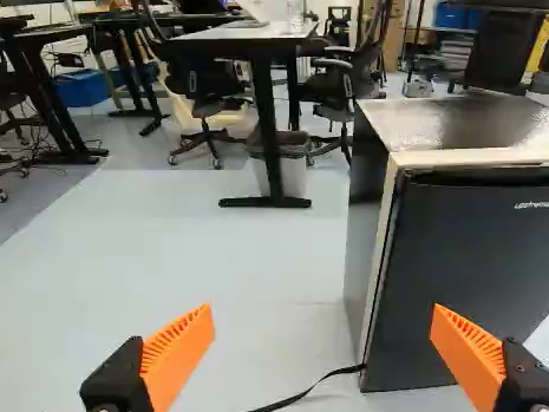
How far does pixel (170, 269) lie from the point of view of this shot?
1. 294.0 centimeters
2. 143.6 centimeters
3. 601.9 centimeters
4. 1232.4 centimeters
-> 2. 143.6 centimeters
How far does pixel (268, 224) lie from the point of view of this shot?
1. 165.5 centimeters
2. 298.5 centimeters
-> 1. 165.5 centimeters
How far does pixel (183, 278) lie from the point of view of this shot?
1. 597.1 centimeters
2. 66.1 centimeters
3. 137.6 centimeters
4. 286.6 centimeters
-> 3. 137.6 centimeters
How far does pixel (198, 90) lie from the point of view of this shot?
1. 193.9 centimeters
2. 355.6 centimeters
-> 1. 193.9 centimeters
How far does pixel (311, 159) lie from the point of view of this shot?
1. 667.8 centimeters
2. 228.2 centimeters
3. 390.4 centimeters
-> 2. 228.2 centimeters
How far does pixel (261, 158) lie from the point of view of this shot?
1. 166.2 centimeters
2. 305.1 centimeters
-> 1. 166.2 centimeters
